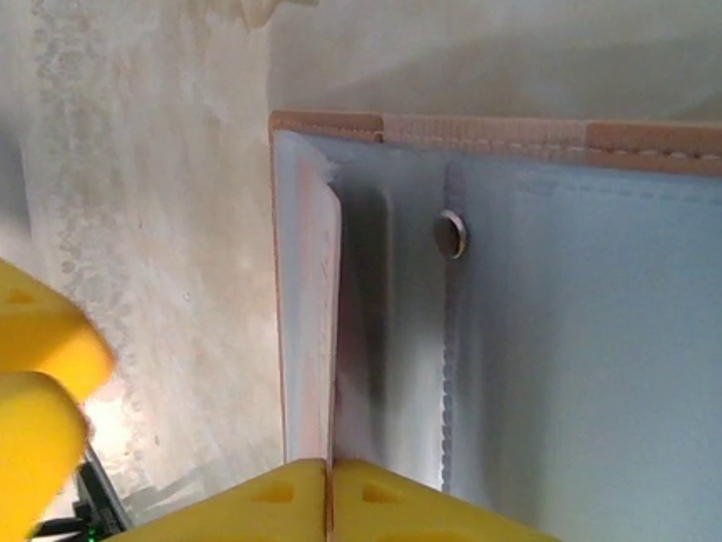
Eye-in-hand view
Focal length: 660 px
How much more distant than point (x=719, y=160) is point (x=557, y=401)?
2.2 centimeters
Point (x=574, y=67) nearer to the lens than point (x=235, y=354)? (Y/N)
Y
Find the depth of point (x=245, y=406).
20.9 centimeters
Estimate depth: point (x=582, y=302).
8.6 centimeters
